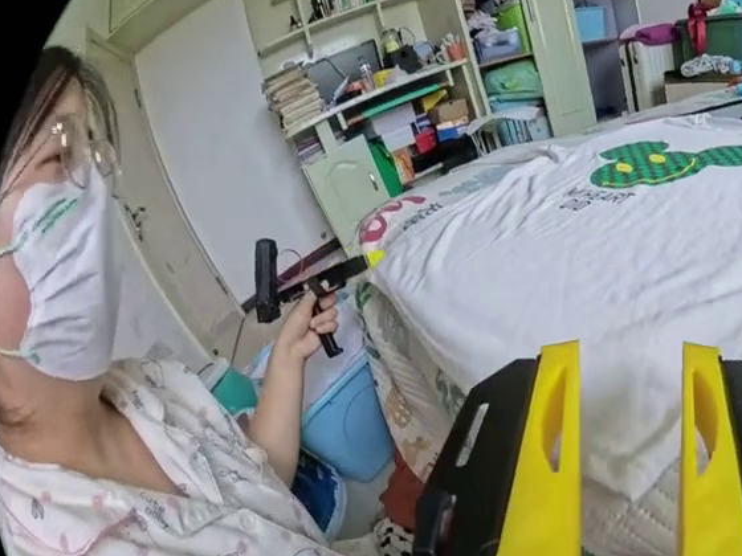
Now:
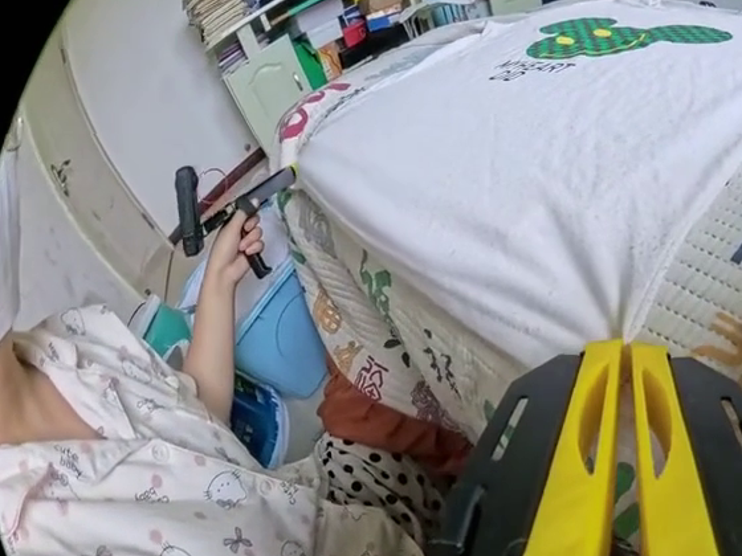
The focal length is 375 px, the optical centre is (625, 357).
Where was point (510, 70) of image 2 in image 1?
[577, 199]
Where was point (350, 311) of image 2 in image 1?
[421, 410]
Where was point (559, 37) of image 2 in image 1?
[619, 164]
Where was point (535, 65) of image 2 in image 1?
[600, 194]
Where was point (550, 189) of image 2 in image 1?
[617, 326]
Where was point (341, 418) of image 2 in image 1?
[402, 507]
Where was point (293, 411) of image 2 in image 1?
[352, 491]
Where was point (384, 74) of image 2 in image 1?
[458, 193]
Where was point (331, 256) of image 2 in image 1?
[407, 358]
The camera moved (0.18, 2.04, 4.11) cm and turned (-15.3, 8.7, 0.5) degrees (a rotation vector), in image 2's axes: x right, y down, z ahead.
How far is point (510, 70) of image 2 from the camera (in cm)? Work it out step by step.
In image 1: (577, 199)
Lens distortion: too large to triangulate
Estimated depth ≈ 52.5 cm
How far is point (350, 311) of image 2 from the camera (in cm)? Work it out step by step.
In image 1: (421, 410)
Lens distortion: too large to triangulate
Estimated depth ≈ 66.3 cm
